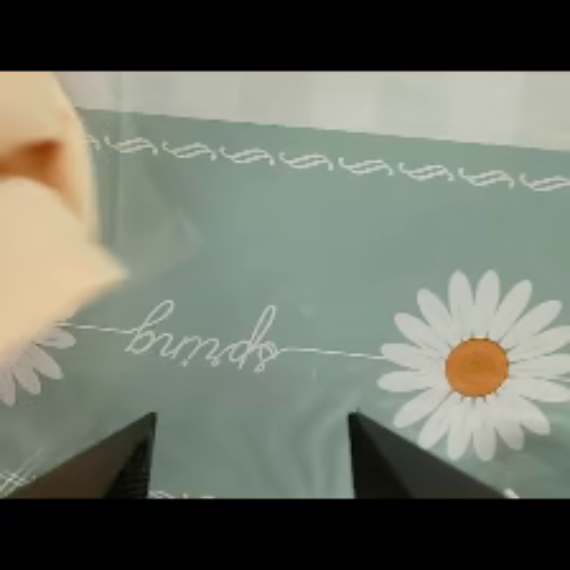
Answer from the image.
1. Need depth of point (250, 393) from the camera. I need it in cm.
38.2 cm
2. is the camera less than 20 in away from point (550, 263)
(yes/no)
yes
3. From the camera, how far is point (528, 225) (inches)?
13.7 in
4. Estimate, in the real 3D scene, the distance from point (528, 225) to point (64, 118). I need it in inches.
11.2 in
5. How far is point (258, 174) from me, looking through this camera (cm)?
35.3 cm
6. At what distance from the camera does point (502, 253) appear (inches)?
13.9 in
